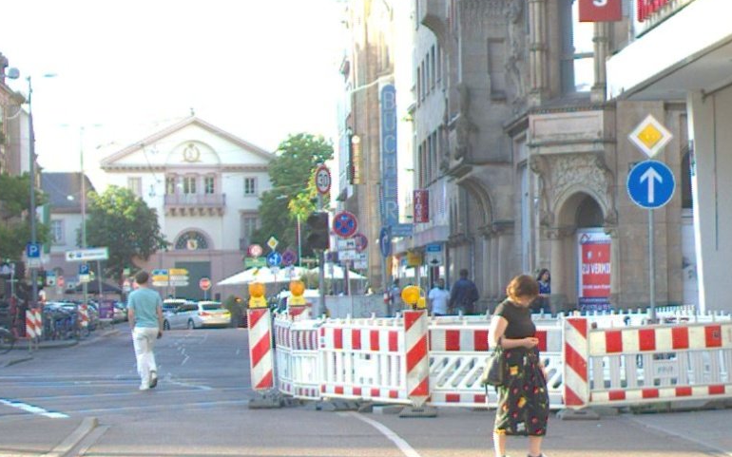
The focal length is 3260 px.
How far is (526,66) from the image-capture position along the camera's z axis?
80.0m

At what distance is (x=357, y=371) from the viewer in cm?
4050

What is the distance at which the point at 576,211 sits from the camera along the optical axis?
69.5 metres

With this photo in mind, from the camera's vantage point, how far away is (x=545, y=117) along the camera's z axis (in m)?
75.3

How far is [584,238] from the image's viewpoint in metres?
69.6

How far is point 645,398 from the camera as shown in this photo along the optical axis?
3773cm

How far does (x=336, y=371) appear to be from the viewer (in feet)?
137

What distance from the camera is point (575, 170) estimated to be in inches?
2733

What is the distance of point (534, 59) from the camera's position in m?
75.2
